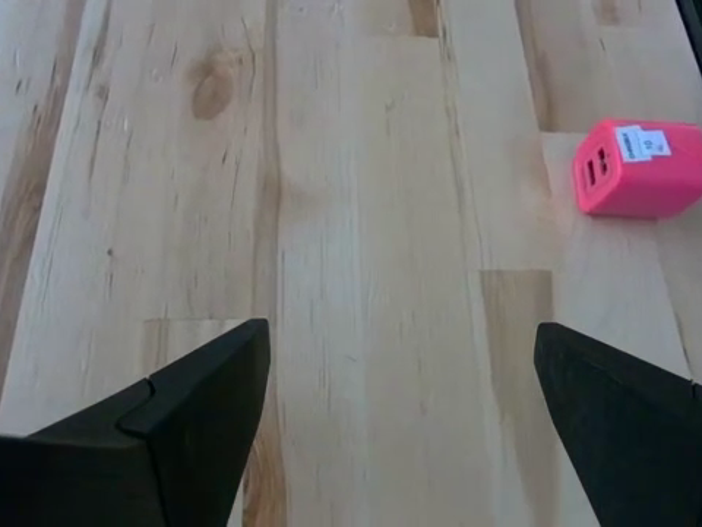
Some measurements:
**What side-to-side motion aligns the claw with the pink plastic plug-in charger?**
I'd say 100 millimetres to the right.

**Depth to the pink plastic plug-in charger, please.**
185 millimetres or so.

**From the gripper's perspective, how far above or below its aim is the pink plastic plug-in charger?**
Offset is 29 millimetres up.

